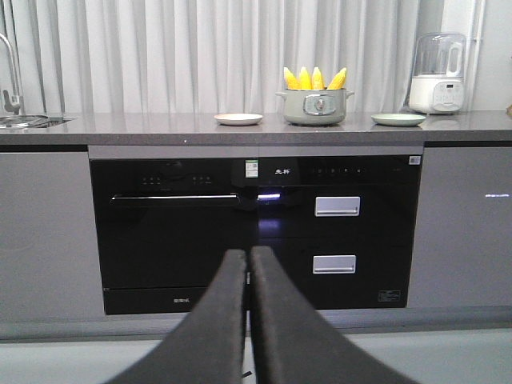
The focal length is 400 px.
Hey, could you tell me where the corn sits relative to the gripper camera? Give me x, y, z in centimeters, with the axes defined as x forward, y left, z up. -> (152.8, -35.5, 36.6)
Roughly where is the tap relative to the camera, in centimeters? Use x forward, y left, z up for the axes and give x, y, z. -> (177.6, 103.4, 31.6)
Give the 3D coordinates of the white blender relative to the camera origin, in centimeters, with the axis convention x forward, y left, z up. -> (175.8, -83.5, 36.6)
